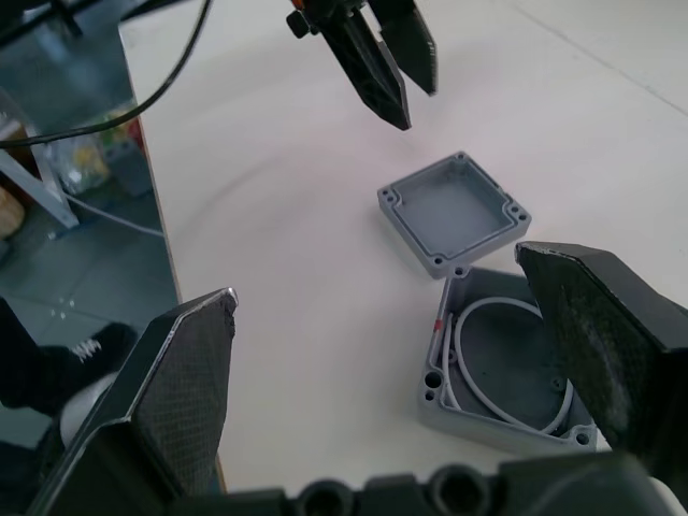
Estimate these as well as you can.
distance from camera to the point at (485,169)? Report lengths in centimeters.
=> 31.4
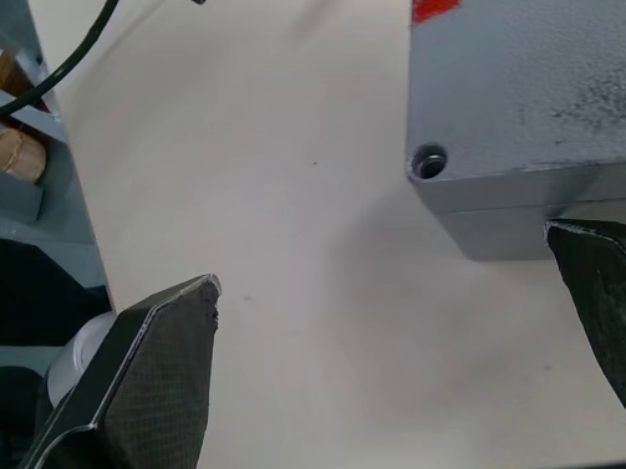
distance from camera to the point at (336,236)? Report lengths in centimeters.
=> 15.5
